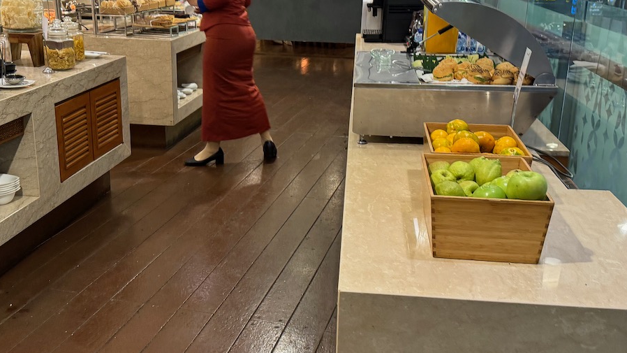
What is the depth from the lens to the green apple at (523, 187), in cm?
160.7
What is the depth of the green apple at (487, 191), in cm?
163.0
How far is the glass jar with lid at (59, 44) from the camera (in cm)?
372.7
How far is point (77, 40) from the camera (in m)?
4.043
